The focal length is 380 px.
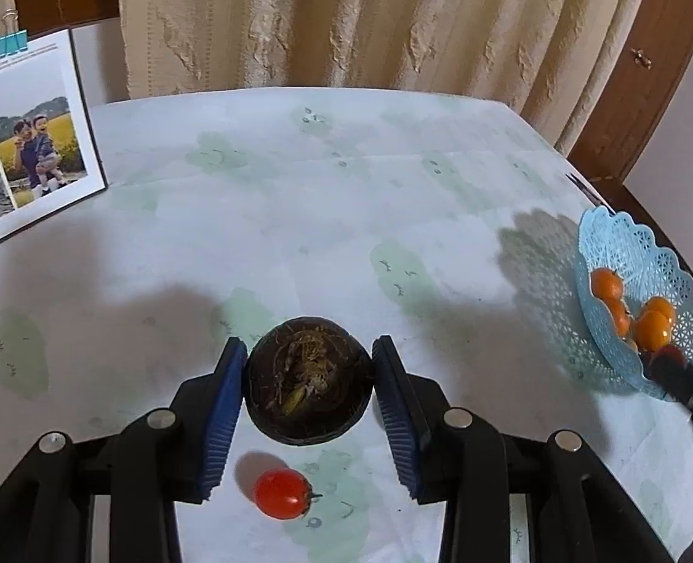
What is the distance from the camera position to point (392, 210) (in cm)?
32.1

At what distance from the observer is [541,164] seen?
45.6cm

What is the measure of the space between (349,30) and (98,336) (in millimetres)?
548

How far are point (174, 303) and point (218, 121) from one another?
21.1 cm

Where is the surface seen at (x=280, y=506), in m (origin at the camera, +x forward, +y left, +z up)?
(0.151, 0.028, -0.105)

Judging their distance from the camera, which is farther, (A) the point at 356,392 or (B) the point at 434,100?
(B) the point at 434,100

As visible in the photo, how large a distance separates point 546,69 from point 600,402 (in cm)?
88.7

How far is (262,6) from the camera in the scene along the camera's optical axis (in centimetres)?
40.4

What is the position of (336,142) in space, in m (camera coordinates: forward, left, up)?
(0.364, 0.008, 0.140)

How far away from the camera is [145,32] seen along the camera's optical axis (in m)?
0.41

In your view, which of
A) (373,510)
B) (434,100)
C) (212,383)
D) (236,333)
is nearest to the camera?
(212,383)

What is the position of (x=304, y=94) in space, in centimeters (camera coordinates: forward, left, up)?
(38.2, 4.3, 20.7)

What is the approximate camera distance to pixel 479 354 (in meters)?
0.25

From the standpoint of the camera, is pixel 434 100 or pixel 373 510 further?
pixel 434 100

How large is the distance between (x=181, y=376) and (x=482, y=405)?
0.614 ft

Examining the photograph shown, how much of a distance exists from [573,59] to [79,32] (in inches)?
42.95

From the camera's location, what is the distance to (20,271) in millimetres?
200

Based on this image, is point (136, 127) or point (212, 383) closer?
point (212, 383)

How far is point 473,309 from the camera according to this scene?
27.5cm

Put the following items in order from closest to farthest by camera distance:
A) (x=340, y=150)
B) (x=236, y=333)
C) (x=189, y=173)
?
(x=236, y=333)
(x=189, y=173)
(x=340, y=150)

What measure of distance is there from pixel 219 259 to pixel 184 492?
0.20 meters

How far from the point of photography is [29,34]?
34.3cm

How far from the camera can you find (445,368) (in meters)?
0.24
